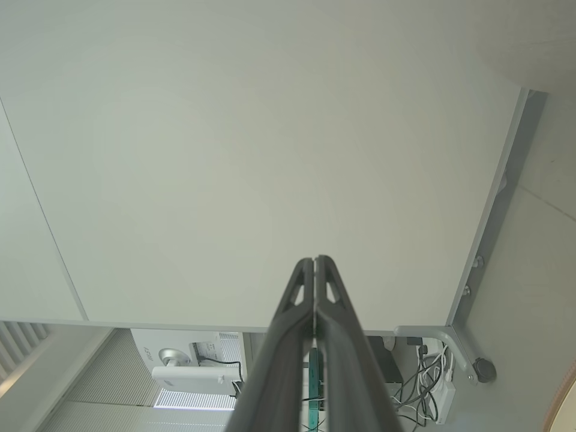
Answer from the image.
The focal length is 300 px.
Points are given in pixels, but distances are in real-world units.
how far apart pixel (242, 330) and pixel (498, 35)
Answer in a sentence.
Measured point to point, pixel (242, 330) and pixel (498, 35) are 0.893 m apart.

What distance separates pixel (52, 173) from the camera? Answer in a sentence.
The depth of pixel (52, 173) is 0.700 m.

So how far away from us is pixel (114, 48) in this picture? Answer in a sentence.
In camera coordinates, pixel (114, 48) has a depth of 0.580 m.

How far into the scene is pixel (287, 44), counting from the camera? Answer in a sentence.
Relative to the camera, pixel (287, 44) sits at a depth of 0.574 m.

